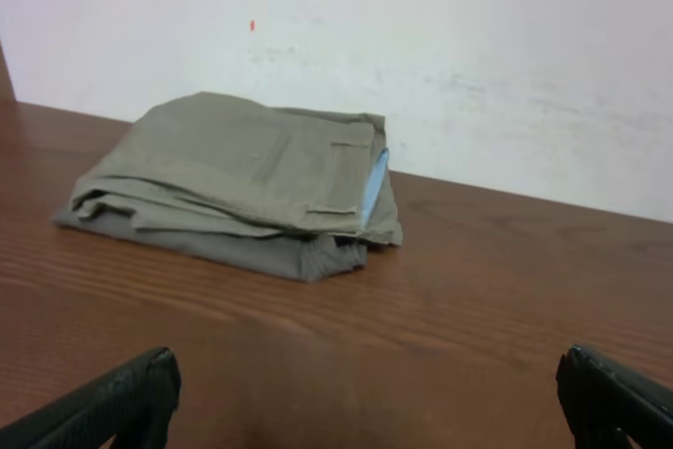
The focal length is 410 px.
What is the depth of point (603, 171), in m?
0.598
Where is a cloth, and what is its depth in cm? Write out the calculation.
Pixel: (308, 260)
Endpoints: (91, 232), (363, 263)
Apparent span = sqrt((363 - 91)^2 + (263 - 232)^2) = 274 px
Real span ≈ 25.7 cm
Distance = focal length * real span / apparent span = 410 * 25.7 / 274 = 38.5 cm
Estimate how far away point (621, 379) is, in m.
0.076
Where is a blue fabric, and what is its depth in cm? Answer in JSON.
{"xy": [380, 168], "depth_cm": 49.3}
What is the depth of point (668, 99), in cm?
54.1
